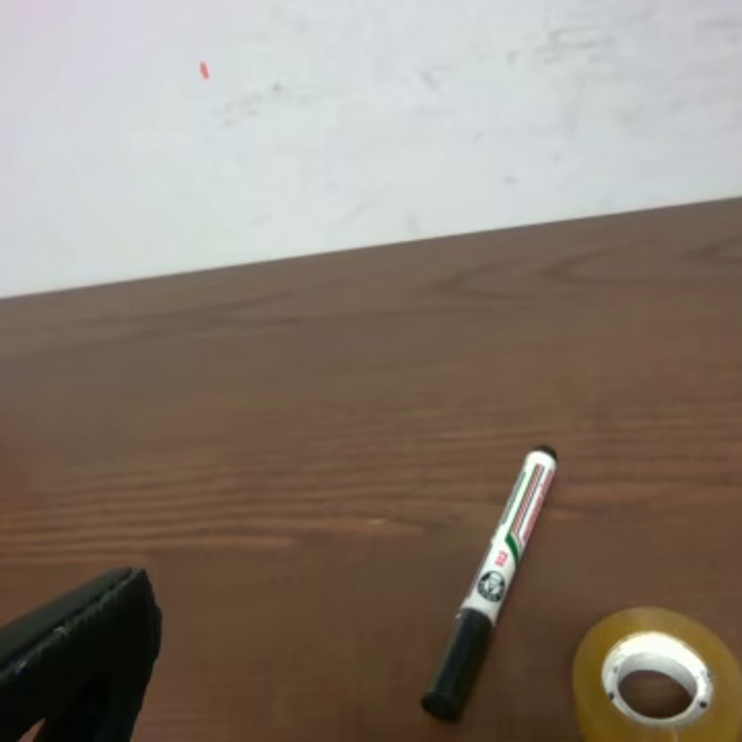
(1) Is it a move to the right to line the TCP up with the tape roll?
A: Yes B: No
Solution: A
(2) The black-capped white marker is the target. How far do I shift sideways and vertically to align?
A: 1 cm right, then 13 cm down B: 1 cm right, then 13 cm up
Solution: A
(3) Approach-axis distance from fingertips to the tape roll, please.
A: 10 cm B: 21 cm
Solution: A
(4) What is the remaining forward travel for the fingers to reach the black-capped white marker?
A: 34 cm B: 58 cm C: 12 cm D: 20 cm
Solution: C
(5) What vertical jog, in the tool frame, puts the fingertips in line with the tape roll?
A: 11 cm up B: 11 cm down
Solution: B
